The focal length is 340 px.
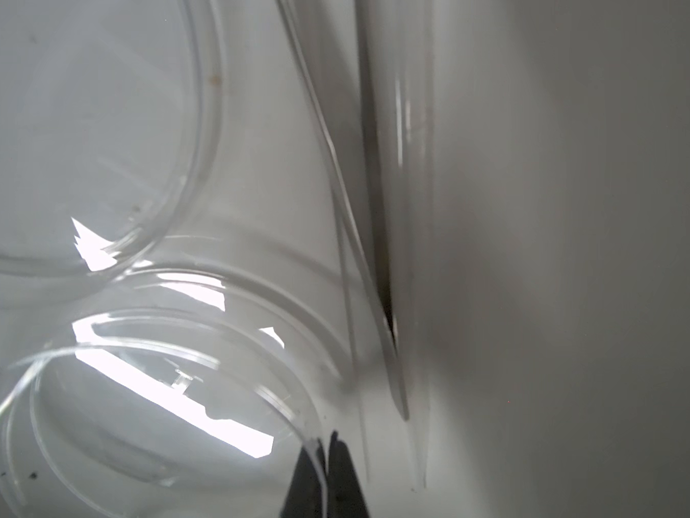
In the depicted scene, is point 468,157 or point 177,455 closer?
point 468,157

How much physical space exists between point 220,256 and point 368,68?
55 mm

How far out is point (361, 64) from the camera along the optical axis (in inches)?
2.98

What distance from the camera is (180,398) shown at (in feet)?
0.333

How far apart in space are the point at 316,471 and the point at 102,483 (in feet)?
0.273

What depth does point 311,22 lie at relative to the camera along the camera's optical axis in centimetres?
7.0

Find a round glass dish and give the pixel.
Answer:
(129, 443)

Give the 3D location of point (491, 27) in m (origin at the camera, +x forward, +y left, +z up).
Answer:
(0.075, -0.031, 0.046)

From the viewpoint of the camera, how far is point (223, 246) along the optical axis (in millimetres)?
87

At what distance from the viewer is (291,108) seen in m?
0.076

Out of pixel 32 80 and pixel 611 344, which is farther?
pixel 611 344

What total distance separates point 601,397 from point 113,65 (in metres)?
0.171

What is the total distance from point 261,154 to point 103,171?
0.119ft

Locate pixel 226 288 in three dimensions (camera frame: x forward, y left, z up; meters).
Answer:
(0.092, 0.033, -0.007)

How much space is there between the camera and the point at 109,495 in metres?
0.111

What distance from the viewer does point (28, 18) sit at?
2.50 inches

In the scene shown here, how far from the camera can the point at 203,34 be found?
0.068 meters

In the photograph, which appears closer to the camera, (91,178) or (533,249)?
(91,178)
